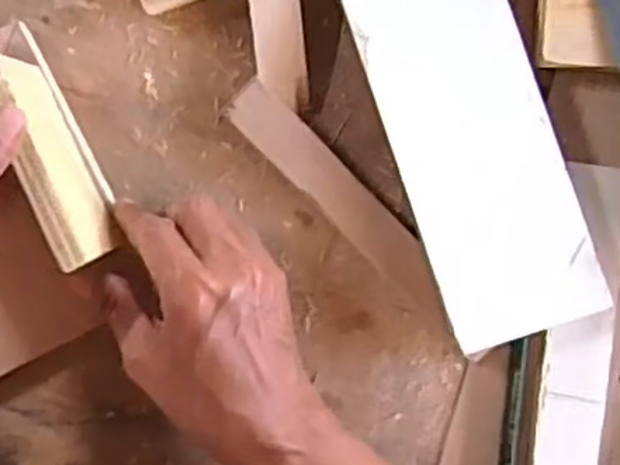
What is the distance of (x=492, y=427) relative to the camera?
39.9cm

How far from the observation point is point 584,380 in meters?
0.395

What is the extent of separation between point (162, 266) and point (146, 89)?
0.343ft

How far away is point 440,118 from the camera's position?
37.3 cm

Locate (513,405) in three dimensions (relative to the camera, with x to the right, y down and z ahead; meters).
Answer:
(0.094, 0.079, 0.397)

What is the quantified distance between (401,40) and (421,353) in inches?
5.82

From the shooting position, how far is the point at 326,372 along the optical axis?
40.4 centimetres

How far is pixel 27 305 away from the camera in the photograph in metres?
0.385

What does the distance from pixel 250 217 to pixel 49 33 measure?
134mm

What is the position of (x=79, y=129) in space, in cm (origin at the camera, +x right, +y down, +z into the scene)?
(-11.2, -5.0, 39.2)

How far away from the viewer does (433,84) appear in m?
0.374

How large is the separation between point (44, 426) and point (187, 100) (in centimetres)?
17.2

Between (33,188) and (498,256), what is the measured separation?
0.670ft

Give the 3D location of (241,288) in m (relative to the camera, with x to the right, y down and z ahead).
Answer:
(-0.028, 0.022, 0.334)

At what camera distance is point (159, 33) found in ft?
1.302

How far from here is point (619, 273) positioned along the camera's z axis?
398 mm

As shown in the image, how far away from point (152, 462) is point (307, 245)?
127mm

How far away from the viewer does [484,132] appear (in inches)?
14.72
